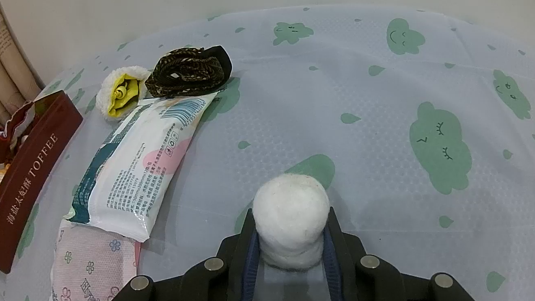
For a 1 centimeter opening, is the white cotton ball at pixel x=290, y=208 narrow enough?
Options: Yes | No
No
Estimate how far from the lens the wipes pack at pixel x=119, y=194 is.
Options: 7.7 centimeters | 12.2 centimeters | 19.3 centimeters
12.2 centimeters
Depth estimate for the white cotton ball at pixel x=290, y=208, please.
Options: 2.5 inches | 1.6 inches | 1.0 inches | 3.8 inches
3.8 inches
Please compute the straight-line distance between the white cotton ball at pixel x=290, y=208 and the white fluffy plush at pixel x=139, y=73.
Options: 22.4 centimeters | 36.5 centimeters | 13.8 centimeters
22.4 centimeters
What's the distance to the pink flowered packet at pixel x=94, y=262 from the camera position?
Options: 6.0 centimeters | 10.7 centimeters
10.7 centimeters
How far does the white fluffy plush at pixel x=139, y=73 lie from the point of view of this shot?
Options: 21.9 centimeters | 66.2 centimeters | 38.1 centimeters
21.9 centimeters
